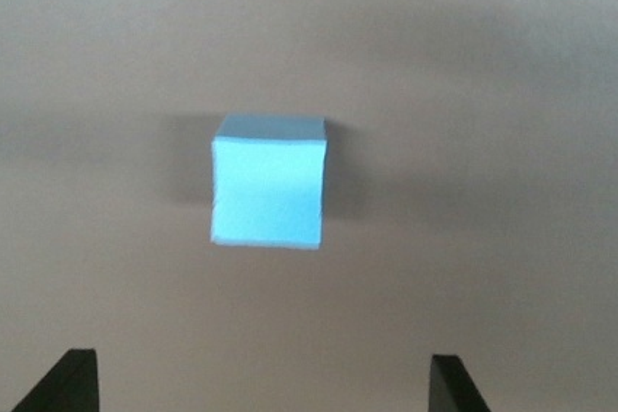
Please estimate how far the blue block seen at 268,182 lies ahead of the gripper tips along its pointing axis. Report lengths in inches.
5.3 inches.
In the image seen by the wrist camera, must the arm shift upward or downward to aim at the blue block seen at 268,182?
Up.
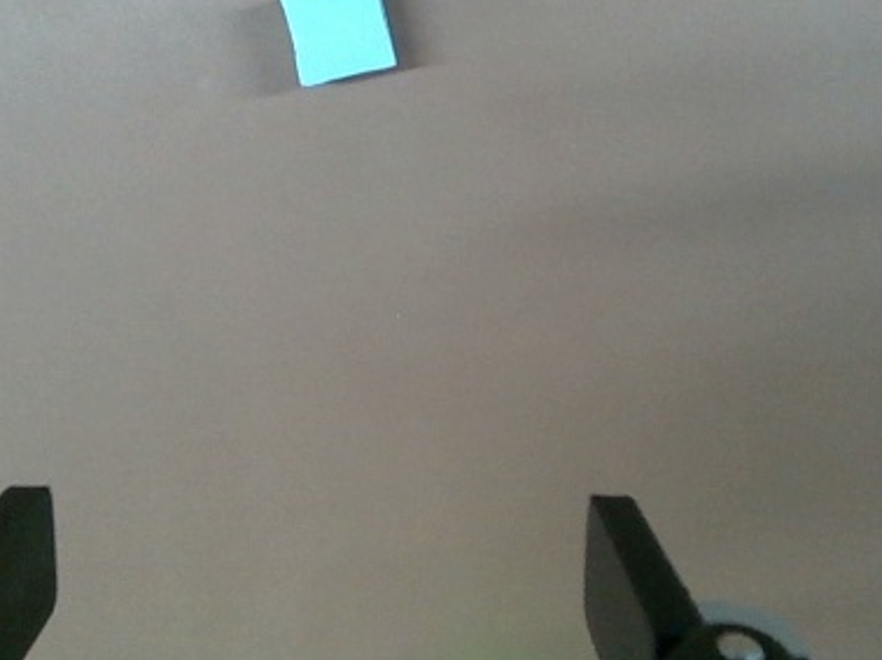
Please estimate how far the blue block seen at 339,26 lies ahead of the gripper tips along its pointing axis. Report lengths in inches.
15.7 inches.
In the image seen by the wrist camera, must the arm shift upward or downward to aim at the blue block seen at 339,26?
Up.
